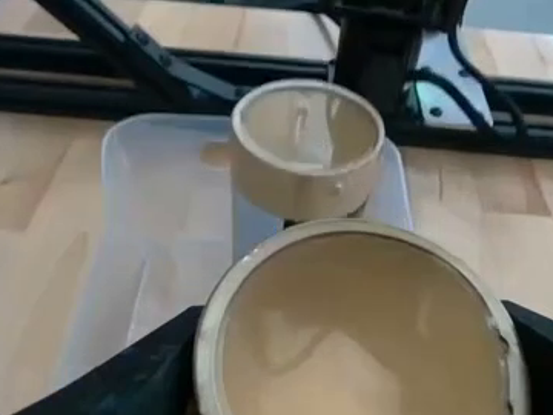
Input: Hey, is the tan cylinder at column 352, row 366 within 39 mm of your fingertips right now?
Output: Yep
